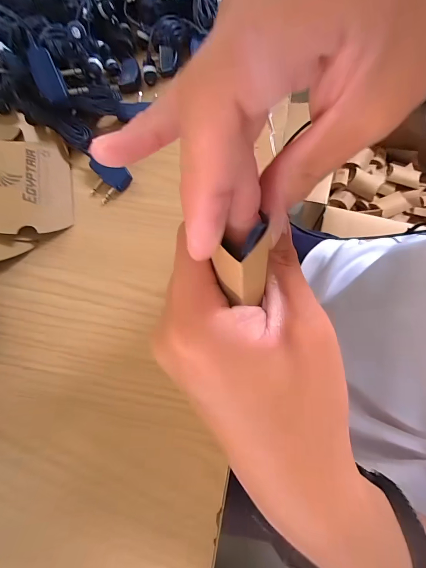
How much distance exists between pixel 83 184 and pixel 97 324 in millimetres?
116

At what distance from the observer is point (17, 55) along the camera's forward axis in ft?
0.738

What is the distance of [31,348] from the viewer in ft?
0.618

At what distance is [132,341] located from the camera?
187 millimetres

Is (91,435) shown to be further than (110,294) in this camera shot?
No

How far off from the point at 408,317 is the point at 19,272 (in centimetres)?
33.2

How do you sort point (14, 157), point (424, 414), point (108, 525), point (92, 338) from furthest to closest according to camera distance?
1. point (424, 414)
2. point (14, 157)
3. point (92, 338)
4. point (108, 525)

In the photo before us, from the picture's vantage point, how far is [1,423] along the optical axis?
0.169 meters

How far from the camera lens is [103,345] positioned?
0.613ft

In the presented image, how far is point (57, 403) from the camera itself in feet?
0.574

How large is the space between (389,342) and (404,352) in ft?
0.048

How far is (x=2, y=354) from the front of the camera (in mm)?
187

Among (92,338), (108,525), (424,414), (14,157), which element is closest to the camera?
(108,525)

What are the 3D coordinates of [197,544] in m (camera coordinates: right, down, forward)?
(-0.008, 0.130, 0.147)

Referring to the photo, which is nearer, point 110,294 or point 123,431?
point 123,431

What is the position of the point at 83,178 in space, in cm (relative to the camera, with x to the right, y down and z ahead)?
(-10.3, -8.4, 23.3)

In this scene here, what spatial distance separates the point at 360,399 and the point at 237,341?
243 millimetres

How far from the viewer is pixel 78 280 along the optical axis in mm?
203

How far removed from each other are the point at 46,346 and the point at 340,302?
0.916 feet

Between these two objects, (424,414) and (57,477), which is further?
(424,414)

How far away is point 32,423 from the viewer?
6.72 inches

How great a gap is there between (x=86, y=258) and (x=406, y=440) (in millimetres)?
309

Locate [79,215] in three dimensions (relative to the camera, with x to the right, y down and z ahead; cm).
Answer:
(-10.1, -5.1, 22.1)
